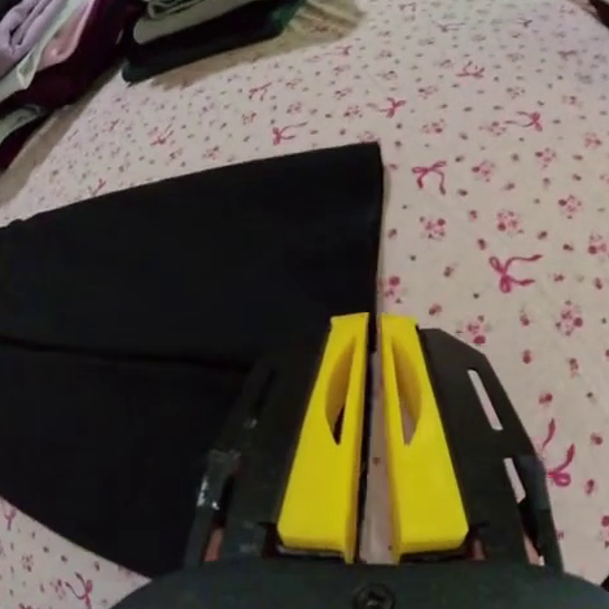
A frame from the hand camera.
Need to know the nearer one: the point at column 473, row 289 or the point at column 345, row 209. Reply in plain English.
The closer one is the point at column 473, row 289.
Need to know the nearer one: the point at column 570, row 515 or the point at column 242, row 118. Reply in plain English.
The closer one is the point at column 570, row 515.
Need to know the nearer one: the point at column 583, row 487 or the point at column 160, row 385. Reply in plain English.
The closer one is the point at column 583, row 487.
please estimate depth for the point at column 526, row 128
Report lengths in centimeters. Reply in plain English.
Around 22.4 cm.
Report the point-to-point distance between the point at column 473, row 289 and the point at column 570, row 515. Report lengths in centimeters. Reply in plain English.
~13.2 cm
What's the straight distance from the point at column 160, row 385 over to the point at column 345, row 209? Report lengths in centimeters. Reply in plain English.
Close to 16.5 cm.
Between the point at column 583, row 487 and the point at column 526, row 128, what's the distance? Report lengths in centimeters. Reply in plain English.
The distance is about 25.1 cm.
